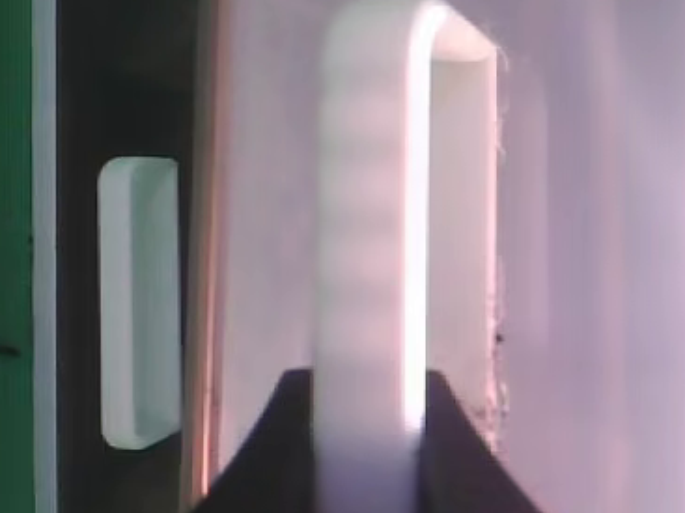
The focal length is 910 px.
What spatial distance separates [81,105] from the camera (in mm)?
355

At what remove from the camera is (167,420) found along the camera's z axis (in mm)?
346

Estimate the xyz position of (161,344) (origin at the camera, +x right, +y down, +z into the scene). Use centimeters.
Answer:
(-6.6, 3.2, 34.3)

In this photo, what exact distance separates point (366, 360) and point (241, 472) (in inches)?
0.68

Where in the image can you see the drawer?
(585, 120)

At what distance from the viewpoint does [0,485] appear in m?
0.369

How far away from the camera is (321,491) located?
0.098 m

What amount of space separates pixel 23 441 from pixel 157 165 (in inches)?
4.97

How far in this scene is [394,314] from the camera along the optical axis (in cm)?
9.8

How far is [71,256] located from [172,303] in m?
0.045

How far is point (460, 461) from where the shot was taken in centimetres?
9.3

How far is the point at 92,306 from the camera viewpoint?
353 millimetres

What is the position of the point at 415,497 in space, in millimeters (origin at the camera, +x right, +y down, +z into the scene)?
(7, 24, 95)

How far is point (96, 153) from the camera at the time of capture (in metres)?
0.352

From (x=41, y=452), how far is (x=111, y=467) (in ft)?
0.117
